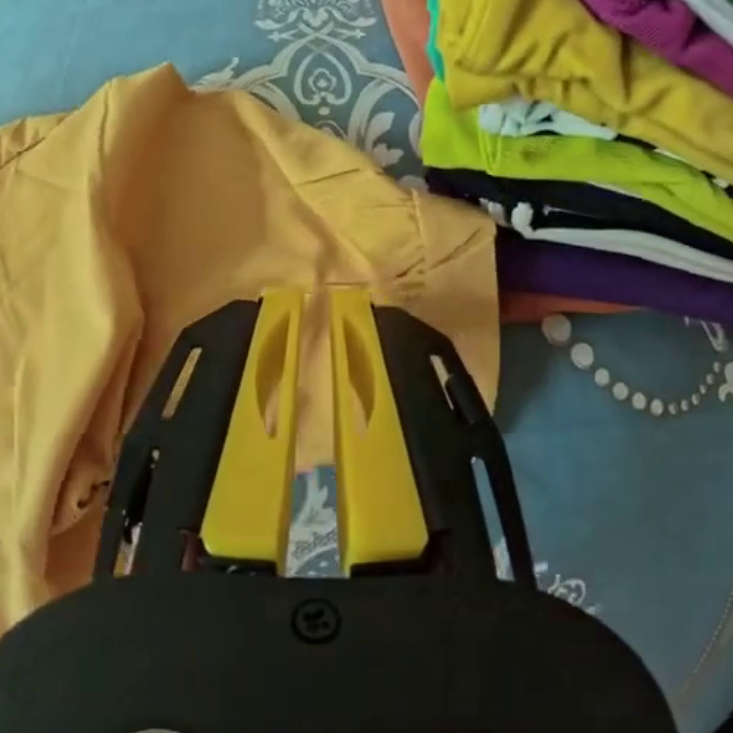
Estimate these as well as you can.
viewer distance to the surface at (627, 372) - 24 cm.
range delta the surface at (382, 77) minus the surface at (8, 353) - 5 cm.
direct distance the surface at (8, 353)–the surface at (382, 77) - 34 cm.
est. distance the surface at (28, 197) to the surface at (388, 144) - 27 cm.
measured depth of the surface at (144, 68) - 25 cm.
